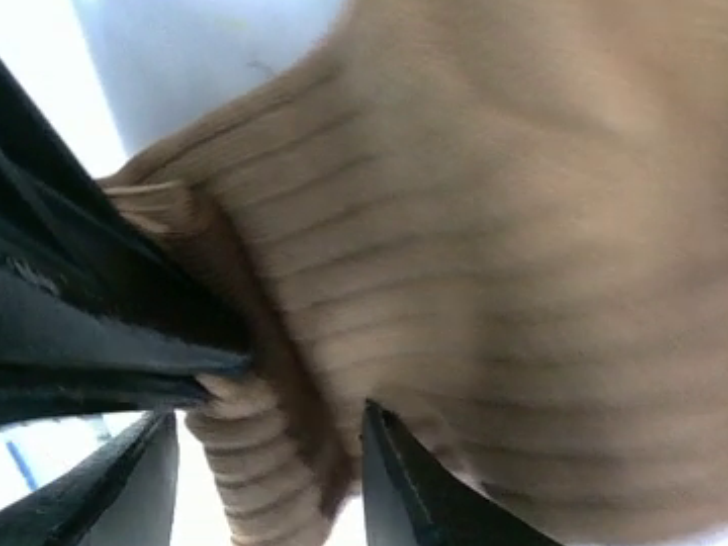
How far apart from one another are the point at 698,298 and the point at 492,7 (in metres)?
0.040

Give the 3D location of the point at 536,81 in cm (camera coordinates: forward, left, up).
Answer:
(9.0, -1.9, 2.1)

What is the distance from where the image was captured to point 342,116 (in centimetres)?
11.3

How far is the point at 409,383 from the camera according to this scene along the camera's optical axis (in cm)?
13.4

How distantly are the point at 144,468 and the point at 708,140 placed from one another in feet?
0.280

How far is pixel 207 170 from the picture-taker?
131 mm

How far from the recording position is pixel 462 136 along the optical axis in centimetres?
9.9

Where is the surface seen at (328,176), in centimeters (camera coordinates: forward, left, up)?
(12.0, 0.5, 1.4)

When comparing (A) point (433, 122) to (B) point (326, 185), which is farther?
(B) point (326, 185)

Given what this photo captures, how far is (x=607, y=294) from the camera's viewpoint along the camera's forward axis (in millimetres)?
97

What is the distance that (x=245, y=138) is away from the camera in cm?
12.5

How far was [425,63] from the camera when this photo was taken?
0.097 metres

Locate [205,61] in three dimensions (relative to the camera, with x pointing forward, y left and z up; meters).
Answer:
(0.137, 0.027, 0.036)

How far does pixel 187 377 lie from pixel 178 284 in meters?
0.016

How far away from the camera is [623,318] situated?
0.321 feet

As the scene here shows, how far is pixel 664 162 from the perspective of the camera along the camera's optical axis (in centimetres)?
8.8

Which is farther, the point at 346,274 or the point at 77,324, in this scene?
the point at 346,274

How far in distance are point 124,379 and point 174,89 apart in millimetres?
56

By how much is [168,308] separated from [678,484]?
0.254ft

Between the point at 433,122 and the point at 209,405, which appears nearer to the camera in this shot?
the point at 433,122
